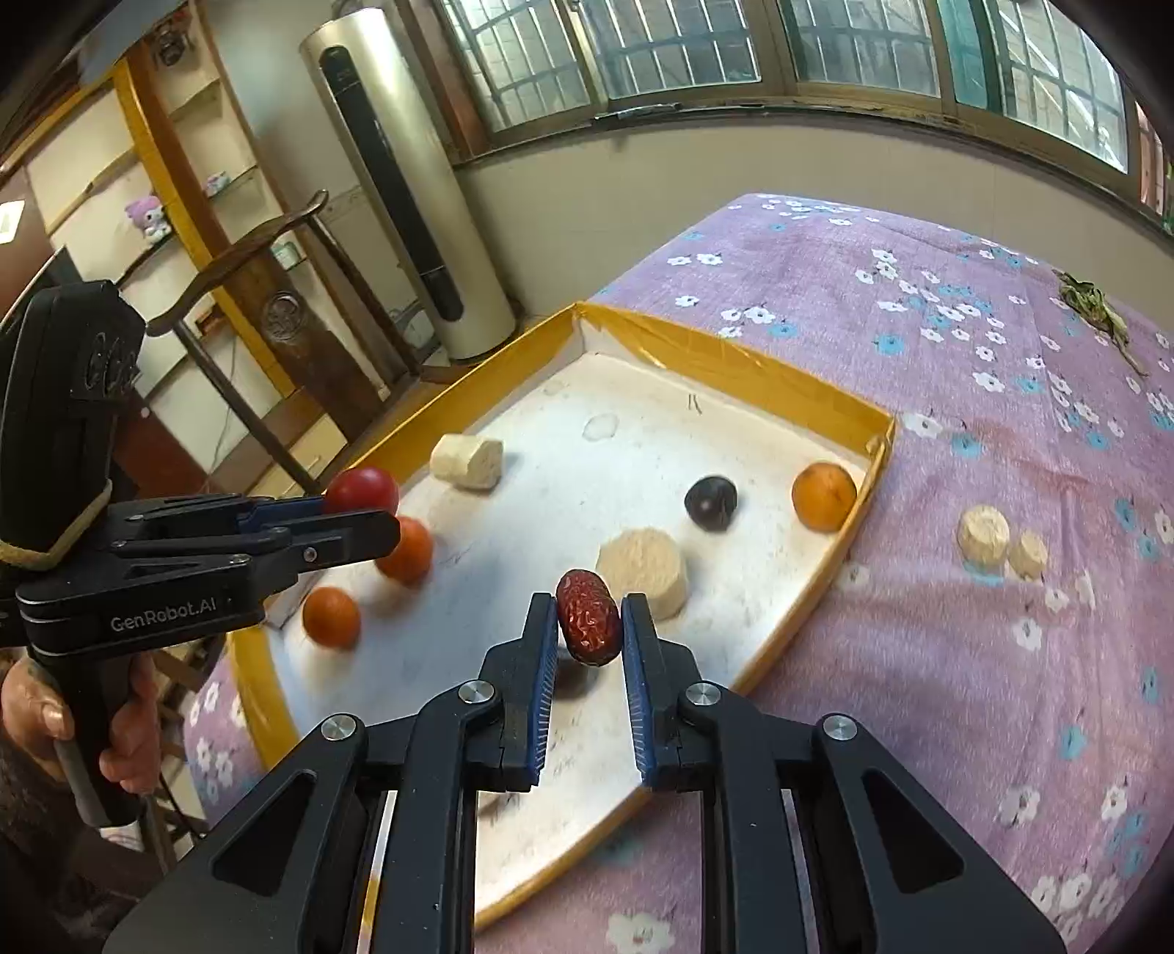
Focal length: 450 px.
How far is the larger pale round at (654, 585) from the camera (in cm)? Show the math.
Actual size ≈ 4.1 cm
Opposite edges: (621, 534), (674, 615)
Size in the image = √((674 − 621)² + (615 − 534)²) = 97 px
Distance = focal length × actual size ÷ size in the image = 450 × 4.1 ÷ 97 = 19.0 cm
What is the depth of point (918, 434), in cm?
21.0
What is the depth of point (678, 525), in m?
0.219
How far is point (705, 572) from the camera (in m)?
0.199
